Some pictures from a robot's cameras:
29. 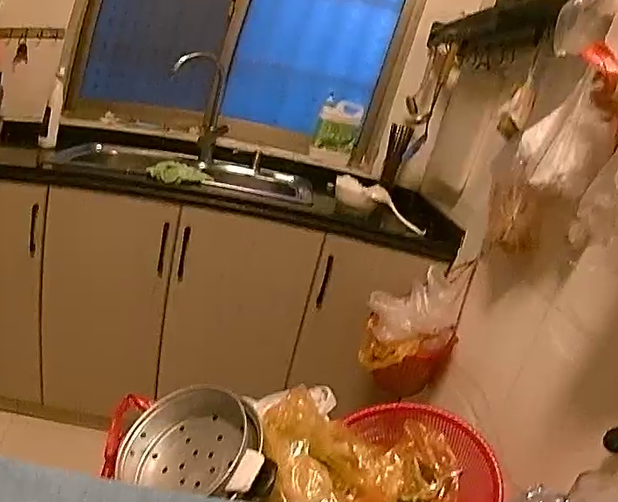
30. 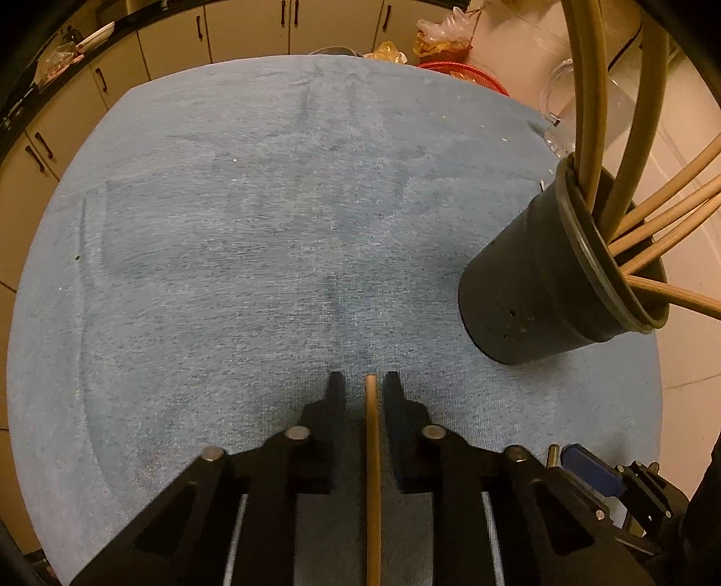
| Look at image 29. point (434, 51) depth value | 170.0 cm |
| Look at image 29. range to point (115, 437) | 78.6 cm |
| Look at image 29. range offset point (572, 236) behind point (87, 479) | 37.4 cm |
